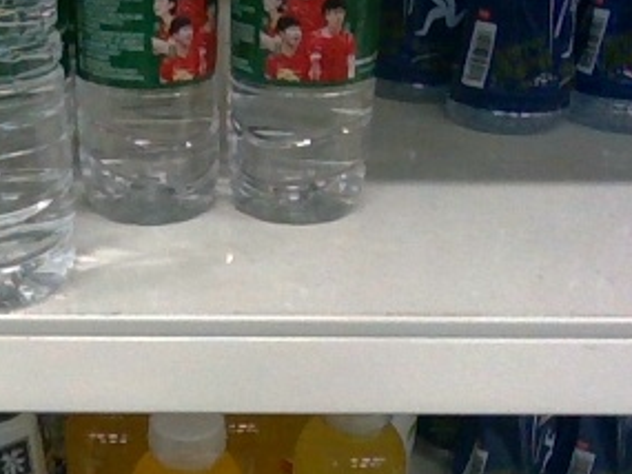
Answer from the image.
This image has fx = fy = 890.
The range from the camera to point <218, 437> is 43.9 centimeters.
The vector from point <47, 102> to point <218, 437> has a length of 21.0 centimeters.
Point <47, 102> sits 29.5 centimeters from the camera.
